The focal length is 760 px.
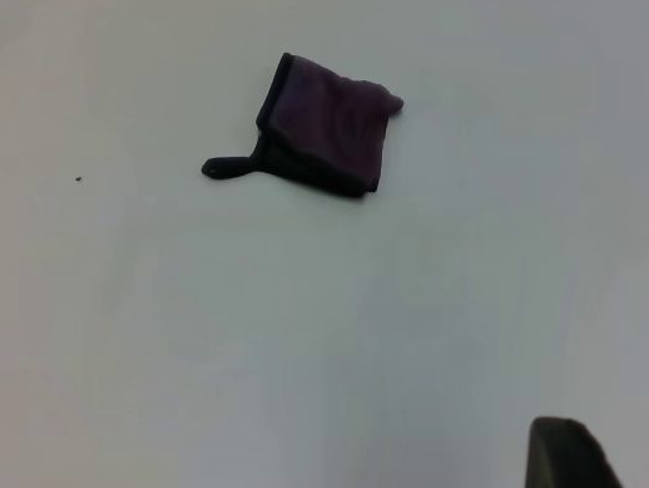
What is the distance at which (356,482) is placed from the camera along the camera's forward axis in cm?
46.2

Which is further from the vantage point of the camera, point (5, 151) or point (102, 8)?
point (102, 8)

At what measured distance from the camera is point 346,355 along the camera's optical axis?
0.508m

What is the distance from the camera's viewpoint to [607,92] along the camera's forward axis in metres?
0.658

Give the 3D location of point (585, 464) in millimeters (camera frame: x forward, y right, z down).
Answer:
(105, 36, 31)

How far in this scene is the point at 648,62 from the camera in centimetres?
68.1

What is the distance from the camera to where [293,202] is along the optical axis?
0.576 metres

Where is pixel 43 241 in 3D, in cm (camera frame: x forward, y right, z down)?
(54.5, -19.9, -0.2)

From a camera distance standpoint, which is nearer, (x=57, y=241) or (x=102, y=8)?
(x=57, y=241)

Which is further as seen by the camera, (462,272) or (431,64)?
(431,64)

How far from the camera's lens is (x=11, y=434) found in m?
0.468

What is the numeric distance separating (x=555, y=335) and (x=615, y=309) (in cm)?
5.1

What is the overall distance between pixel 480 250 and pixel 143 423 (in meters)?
0.266

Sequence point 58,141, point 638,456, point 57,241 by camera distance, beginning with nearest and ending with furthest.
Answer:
1. point 638,456
2. point 57,241
3. point 58,141

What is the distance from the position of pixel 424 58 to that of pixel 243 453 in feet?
1.243

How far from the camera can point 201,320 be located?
51.7 centimetres

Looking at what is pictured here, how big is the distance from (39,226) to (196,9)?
10.01 inches

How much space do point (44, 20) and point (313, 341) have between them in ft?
1.251

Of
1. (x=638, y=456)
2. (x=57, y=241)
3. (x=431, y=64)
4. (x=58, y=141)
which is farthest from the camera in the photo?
(x=431, y=64)

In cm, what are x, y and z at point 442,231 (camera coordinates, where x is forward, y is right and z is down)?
(56.9, 8.8, -0.9)

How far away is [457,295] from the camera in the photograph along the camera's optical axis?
539mm

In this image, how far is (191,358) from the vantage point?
0.502 metres

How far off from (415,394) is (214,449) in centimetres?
13.3
